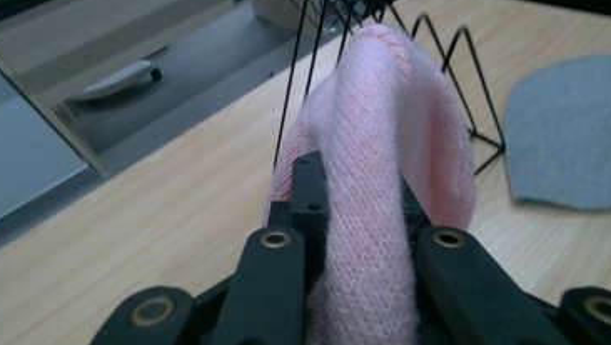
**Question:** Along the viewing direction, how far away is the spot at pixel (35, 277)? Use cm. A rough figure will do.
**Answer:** Roughly 38 cm.

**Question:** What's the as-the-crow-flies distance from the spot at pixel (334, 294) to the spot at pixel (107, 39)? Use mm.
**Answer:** Roughly 1400 mm.

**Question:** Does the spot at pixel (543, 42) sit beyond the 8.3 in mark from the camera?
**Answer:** Yes.

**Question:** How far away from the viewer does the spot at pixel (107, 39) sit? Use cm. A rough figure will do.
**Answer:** Roughly 120 cm.

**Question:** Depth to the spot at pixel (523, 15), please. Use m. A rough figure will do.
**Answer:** Roughly 0.53 m.

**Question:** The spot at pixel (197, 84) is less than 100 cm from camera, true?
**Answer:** No.

